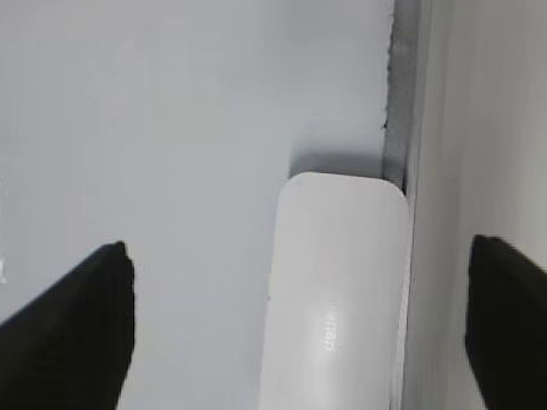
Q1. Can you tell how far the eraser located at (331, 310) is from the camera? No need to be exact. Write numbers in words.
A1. Thirty-one centimetres.

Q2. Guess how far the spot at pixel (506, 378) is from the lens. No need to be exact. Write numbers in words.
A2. Ten centimetres.

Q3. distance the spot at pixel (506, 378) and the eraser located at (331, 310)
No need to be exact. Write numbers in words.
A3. Twenty-one centimetres.

